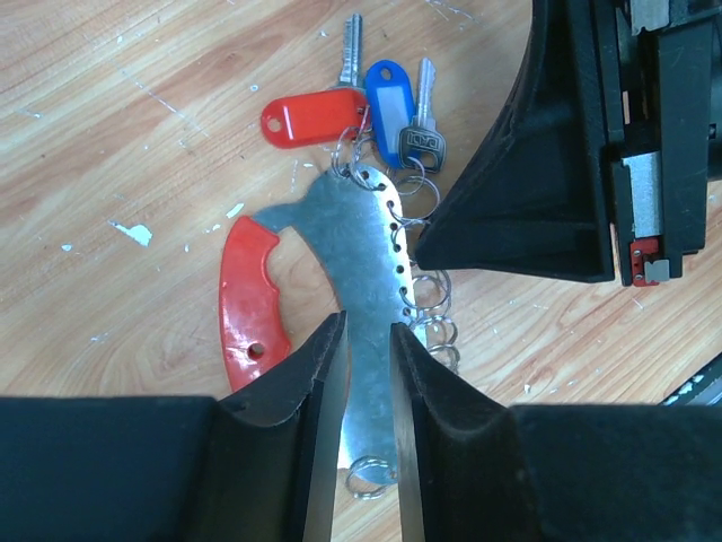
Operator: Measure how far the flat silver plate at <361, 243> and the spot at pixel <191, 76> are from each other. Use cm.
Robot: 10.3
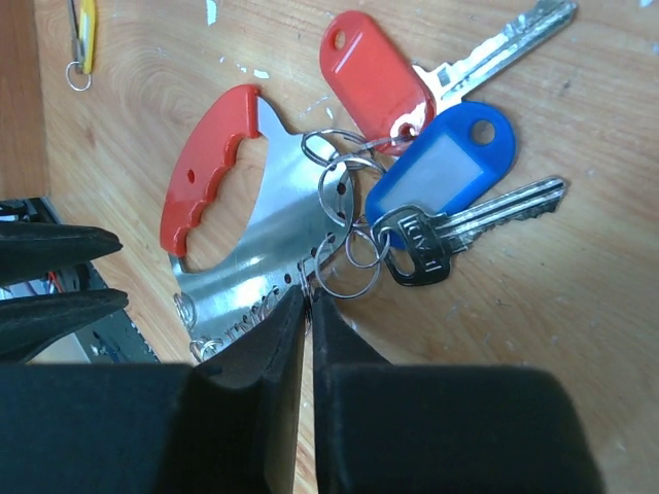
Operator: Measure how far the yellow-headed key at <87, 29> and the red-tagged key at <376, 77> are from each other. Use cm.
Robot: 22.5
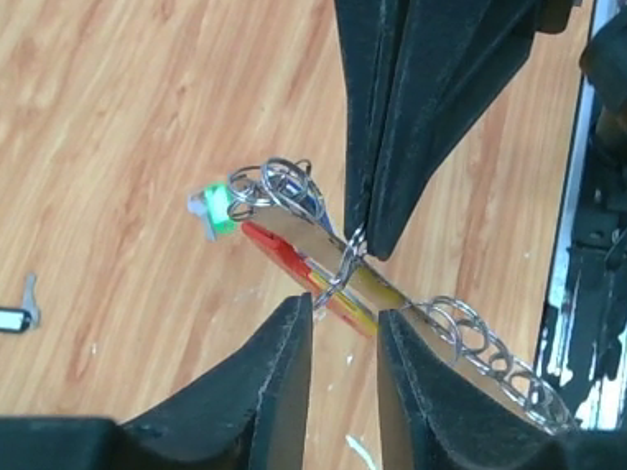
Operator: Measure how far the spot at pixel <218, 74> and the spot at pixel <451, 242> are from each other. Use cm.
Robot: 28.8
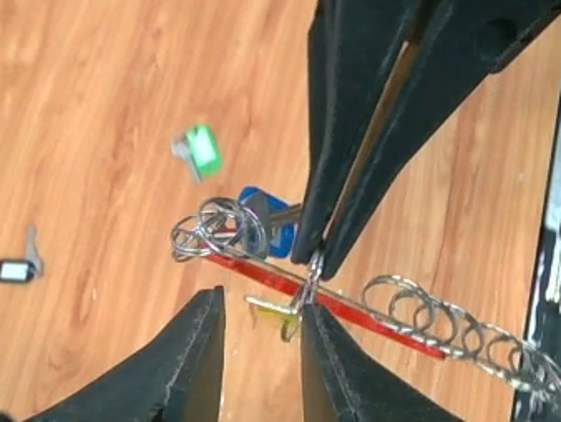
Operator: Measure how far the spot at pixel <412, 130> and the spot at pixel <55, 70> are from each other. Use cm.
Robot: 57.8
